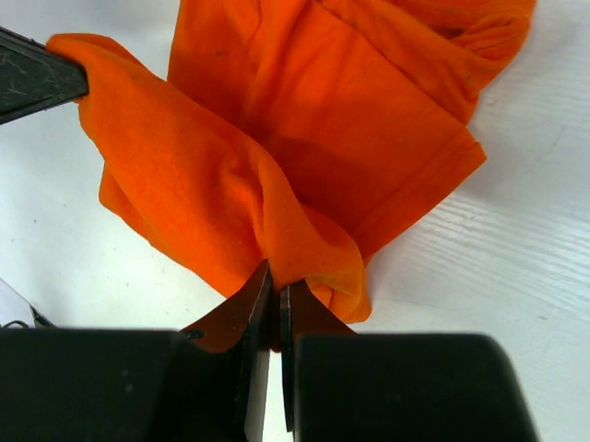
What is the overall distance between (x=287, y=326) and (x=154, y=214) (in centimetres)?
10.8

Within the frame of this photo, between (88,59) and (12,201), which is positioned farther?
(12,201)

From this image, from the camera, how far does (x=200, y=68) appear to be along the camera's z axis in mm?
234

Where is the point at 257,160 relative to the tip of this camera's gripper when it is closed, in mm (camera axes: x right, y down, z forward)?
(-10, -46, 9)

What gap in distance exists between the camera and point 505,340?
203mm

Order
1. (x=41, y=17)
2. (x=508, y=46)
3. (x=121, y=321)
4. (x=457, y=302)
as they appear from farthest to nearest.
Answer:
1. (x=121, y=321)
2. (x=41, y=17)
3. (x=457, y=302)
4. (x=508, y=46)

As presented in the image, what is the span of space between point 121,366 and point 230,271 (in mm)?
123

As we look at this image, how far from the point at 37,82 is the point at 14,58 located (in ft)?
0.04

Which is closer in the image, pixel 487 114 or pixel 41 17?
pixel 487 114

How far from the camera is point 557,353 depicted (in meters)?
0.19

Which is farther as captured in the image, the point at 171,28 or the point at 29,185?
the point at 29,185

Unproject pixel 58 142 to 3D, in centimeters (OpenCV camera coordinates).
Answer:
(-25.8, -9.2, 38.9)

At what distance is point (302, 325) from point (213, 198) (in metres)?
0.09

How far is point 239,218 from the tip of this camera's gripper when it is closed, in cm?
2.8

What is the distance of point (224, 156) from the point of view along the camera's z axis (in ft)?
0.53

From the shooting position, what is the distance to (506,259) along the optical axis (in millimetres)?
187

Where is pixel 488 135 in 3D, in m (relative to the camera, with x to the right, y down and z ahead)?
(0.093, -0.044, 0.172)

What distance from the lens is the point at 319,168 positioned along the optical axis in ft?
0.69

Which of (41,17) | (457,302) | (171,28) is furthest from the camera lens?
(41,17)

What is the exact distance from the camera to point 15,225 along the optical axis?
1.779 ft

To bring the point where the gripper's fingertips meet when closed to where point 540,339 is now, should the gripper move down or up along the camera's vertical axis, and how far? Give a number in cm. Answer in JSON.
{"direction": "down", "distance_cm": 4.4}

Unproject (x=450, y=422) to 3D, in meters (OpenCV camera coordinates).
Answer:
(0.013, 0.016, 0.030)

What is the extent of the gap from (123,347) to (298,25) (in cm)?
19.4

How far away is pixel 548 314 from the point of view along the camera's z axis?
0.19 m

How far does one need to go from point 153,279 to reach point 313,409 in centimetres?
38.4

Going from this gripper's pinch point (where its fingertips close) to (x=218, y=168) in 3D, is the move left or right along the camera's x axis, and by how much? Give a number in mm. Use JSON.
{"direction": "left", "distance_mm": 28}

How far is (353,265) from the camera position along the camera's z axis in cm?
17.3
